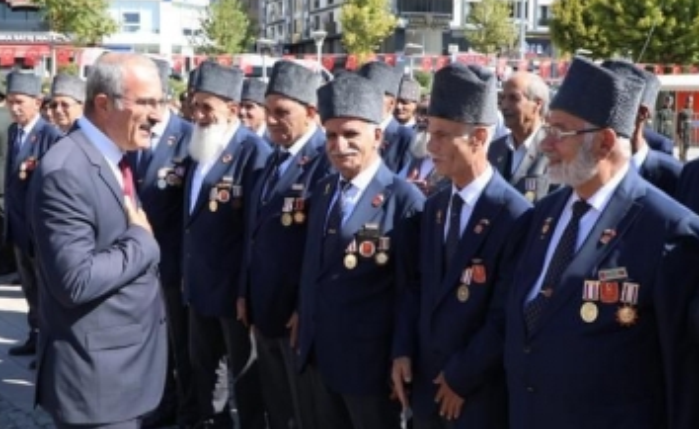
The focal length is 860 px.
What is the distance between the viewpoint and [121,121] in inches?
125

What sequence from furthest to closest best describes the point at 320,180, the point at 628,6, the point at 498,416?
1. the point at 628,6
2. the point at 320,180
3. the point at 498,416

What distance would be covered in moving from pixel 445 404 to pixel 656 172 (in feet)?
7.93

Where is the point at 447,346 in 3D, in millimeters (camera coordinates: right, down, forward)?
(374, 509, 3361)

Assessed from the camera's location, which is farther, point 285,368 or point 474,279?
point 285,368

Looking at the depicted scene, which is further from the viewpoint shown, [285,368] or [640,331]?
[285,368]

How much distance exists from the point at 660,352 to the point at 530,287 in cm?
45

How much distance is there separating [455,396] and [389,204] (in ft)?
3.12

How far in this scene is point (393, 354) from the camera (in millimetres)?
3612

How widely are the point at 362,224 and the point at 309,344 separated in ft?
1.99

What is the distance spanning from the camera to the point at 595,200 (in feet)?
9.50

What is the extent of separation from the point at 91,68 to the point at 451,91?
140 centimetres

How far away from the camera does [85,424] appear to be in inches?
122

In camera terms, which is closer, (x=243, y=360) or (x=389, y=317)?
(x=389, y=317)

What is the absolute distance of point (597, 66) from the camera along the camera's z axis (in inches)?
114

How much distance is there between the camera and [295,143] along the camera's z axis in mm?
4633

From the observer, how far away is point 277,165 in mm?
4720

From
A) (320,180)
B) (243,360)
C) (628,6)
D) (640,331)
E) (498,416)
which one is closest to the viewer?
(640,331)

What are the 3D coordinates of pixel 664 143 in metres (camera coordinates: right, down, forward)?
(2.18, -0.50, 6.12)

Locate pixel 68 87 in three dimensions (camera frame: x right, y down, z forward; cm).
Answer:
(-248, -111, 747)

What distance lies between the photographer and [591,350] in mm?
2743

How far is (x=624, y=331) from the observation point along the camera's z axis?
2726 mm

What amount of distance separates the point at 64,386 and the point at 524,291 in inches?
65.5
